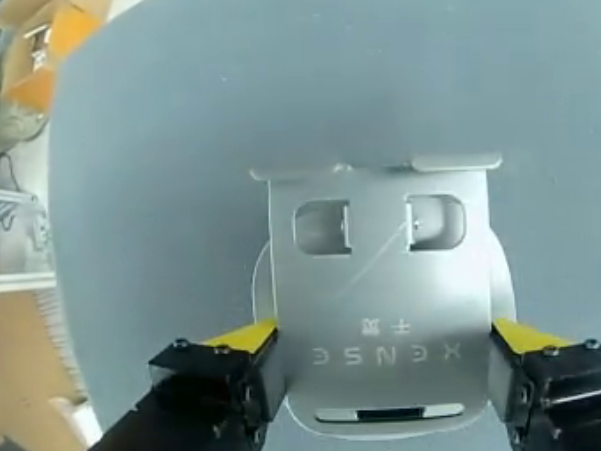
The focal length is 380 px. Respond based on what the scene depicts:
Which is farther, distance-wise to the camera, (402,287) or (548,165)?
(548,165)

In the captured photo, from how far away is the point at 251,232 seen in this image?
215mm

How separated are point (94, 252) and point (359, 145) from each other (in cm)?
20.7

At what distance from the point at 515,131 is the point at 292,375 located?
0.171 meters

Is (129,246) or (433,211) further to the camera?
(129,246)

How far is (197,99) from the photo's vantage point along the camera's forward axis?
23.0cm

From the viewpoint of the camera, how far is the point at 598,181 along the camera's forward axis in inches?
6.38

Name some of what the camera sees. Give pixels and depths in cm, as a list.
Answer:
- metal phone stand (380,283): 10.1 cm

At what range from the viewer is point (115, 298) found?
0.798ft

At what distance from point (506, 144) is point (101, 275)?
0.930 feet

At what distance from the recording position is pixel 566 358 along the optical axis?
0.067 m

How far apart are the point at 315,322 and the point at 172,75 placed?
0.685 ft

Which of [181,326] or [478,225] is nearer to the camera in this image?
[478,225]

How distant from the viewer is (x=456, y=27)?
0.187 metres

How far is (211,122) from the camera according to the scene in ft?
0.740

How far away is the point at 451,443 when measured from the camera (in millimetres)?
181

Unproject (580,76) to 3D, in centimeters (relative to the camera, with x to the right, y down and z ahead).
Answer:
(16.6, -9.0, 16.5)

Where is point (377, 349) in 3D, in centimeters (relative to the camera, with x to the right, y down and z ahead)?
(2.1, 3.6, 10.1)
